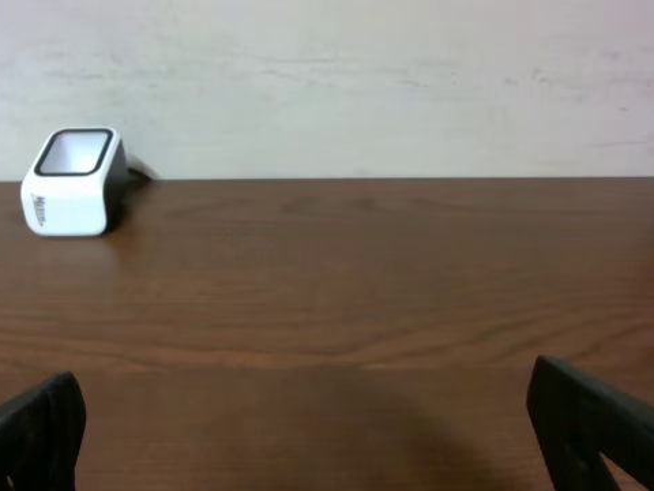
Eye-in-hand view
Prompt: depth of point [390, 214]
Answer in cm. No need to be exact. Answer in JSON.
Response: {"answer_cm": 52}

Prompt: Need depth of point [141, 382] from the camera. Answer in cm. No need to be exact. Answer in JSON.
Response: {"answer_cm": 30}

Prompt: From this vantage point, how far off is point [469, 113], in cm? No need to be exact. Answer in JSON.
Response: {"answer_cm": 57}

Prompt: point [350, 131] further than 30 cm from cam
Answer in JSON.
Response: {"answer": true}

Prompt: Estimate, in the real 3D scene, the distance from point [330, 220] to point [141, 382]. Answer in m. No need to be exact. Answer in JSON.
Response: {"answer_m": 0.27}

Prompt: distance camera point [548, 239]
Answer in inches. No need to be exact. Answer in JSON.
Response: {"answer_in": 19}

